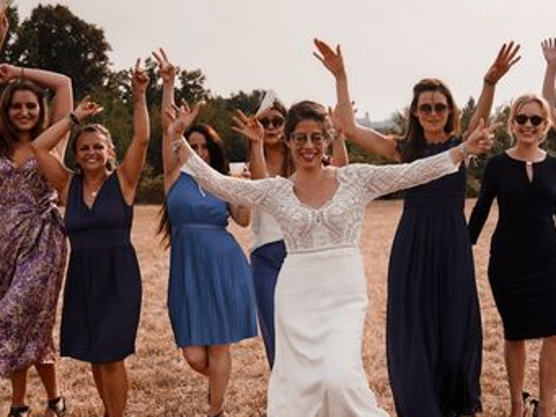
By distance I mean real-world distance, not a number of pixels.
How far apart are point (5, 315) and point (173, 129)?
182cm

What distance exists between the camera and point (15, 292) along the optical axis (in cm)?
548

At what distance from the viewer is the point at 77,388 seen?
265 inches

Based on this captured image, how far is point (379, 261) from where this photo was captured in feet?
49.0

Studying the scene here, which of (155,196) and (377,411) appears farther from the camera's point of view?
(155,196)

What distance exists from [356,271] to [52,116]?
2973 millimetres

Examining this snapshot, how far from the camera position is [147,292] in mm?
11587

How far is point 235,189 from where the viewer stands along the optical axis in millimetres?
4654

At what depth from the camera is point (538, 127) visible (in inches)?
195

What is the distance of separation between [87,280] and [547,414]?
3261 millimetres

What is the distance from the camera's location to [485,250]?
16249 mm

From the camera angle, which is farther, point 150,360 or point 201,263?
point 150,360

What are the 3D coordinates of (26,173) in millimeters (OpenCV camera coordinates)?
(-1839, -259, 5589)

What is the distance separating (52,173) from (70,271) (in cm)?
73

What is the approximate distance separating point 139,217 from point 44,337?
24.8 meters

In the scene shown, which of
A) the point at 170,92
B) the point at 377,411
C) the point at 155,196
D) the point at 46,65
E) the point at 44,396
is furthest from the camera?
the point at 46,65

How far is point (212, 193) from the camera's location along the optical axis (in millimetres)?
4746

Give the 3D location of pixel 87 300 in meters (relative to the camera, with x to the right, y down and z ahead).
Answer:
(-1.29, 0.63, 5.15)

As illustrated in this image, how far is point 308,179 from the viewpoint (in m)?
4.57

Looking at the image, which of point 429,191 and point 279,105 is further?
point 279,105

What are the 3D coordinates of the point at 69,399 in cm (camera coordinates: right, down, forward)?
(-174, 161, 635)

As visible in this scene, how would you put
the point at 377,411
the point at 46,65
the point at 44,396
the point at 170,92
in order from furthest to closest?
the point at 46,65 > the point at 44,396 > the point at 170,92 > the point at 377,411

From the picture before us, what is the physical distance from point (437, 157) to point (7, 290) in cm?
336
